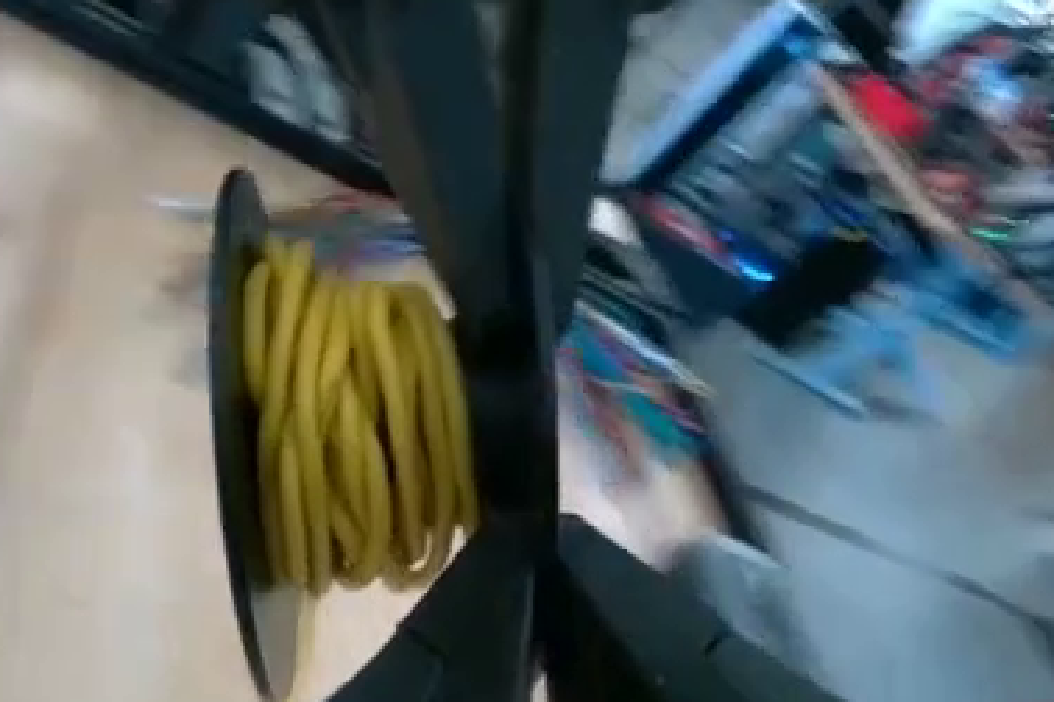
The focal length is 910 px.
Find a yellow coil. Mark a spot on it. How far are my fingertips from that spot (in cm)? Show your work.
Where the fingertips would meet: pixel (533, 552), depth ≈ 10.9 cm
Yellow coil: pixel (352, 371), depth ≈ 11.8 cm
Forward = object depth − fingertip depth = 11.8 − 10.9 = 0.9 cm
Right of the fingertips ≈ -2.3 cm
Down from the fingertips ≈ -2.2 cm
Straight-line distance = √(forward² + right² + down²) = √(0.9² + (-2.3)² + (-2.2)²) = 3.3 cm
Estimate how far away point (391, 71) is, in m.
0.11
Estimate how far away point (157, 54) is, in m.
0.46
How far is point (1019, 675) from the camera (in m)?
2.91
